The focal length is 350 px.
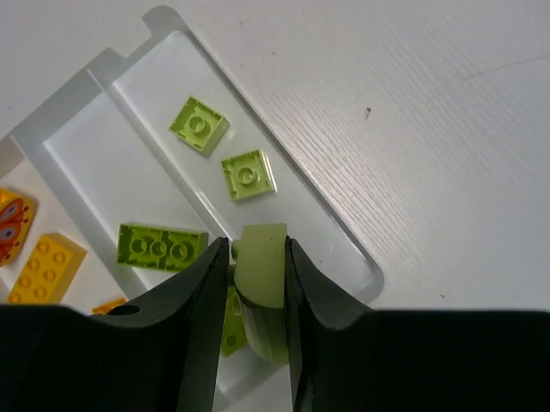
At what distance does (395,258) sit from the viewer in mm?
267

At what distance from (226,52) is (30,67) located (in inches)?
6.90

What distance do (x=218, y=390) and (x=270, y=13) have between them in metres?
0.304

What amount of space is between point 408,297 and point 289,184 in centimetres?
12.5

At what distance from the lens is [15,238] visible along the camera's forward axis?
0.283m

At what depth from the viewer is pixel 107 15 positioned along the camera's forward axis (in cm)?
29.5

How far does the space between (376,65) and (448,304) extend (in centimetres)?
19.0

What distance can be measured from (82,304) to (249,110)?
0.213 metres

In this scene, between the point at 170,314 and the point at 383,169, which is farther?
the point at 383,169

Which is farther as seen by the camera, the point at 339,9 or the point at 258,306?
the point at 339,9

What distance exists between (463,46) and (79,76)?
0.962ft

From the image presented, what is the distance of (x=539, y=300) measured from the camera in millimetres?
257

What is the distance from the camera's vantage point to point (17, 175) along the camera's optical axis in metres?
0.299

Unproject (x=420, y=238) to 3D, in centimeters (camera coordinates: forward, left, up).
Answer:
(26.6, -11.0, -2.5)

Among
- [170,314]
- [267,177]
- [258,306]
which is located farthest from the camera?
[267,177]

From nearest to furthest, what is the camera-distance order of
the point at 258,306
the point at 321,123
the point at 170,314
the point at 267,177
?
the point at 170,314
the point at 258,306
the point at 267,177
the point at 321,123

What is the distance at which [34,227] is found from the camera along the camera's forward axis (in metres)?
0.296

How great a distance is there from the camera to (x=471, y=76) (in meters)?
0.265

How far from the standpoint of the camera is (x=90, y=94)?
0.287 m

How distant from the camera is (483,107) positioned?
0.264 metres

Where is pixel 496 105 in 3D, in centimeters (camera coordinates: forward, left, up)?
(26.3, -16.7, 7.6)

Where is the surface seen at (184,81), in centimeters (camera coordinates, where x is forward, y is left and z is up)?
(28.5, 7.4, 10.2)

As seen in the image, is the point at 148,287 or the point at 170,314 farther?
the point at 148,287
